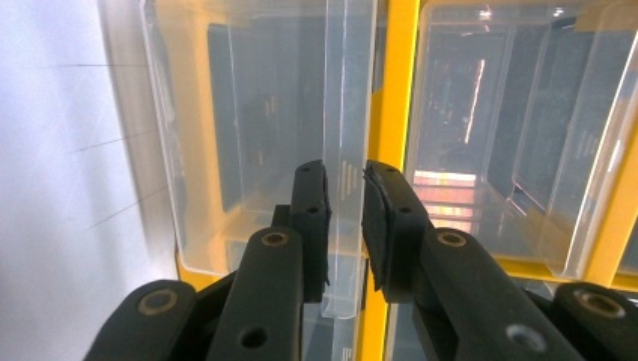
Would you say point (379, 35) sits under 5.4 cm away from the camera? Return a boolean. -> False
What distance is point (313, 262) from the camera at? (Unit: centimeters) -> Roughly 7.7 cm
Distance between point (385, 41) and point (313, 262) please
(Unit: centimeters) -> Roughly 9.9 cm
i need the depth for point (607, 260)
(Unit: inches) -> Roughly 5.6 in
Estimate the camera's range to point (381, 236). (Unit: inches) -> Roughly 3.2 in
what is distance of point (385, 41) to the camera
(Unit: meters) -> Roughly 0.134 m
